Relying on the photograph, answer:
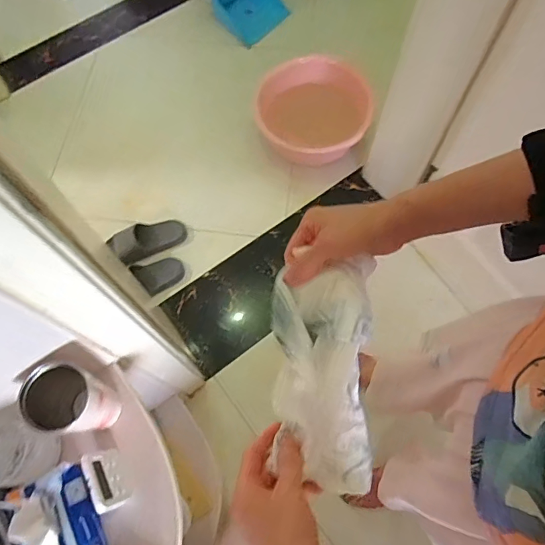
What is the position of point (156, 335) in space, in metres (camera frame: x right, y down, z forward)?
(-0.198, 0.109, 0.764)

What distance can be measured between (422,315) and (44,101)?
4.504 ft

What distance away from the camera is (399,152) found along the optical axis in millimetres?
1305

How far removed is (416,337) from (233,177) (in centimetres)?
79.6

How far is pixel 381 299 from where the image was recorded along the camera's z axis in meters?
1.370

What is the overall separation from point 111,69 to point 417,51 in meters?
1.101

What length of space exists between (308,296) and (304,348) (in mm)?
47

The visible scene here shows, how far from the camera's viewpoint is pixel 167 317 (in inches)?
50.88

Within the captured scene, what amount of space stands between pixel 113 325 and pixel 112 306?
0.050 meters

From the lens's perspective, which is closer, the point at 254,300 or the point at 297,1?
the point at 254,300

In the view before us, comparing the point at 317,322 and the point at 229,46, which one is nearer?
the point at 317,322

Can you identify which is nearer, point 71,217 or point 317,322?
point 317,322

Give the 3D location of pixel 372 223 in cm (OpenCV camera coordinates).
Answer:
(8.6, -4.3, 38.6)

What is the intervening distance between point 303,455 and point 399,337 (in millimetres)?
1049

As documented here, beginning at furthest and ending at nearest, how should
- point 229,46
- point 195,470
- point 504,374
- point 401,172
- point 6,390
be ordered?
point 229,46
point 401,172
point 195,470
point 6,390
point 504,374

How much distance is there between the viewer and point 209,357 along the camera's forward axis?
4.233 ft

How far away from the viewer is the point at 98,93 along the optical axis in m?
1.575

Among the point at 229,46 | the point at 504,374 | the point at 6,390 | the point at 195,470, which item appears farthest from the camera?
the point at 229,46

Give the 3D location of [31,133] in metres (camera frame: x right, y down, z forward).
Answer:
(-0.741, -0.427, 1.373)

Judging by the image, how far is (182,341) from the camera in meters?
1.281

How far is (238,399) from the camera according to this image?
4.022 ft

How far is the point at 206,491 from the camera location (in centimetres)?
104.6

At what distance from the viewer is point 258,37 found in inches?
71.38
